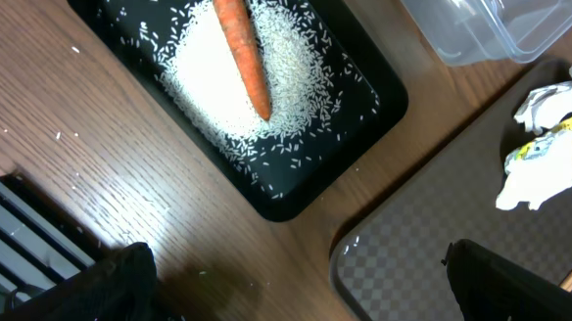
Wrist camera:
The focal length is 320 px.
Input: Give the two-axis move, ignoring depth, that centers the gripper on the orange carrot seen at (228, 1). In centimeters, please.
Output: left 6.2; up 6.4
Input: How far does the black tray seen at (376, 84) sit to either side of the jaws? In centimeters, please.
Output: right 8.2
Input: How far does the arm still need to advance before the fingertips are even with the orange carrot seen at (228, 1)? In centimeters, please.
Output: 23.6
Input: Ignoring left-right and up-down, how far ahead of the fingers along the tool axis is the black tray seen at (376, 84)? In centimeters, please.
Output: 26.3
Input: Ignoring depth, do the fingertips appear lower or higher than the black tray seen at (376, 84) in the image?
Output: lower
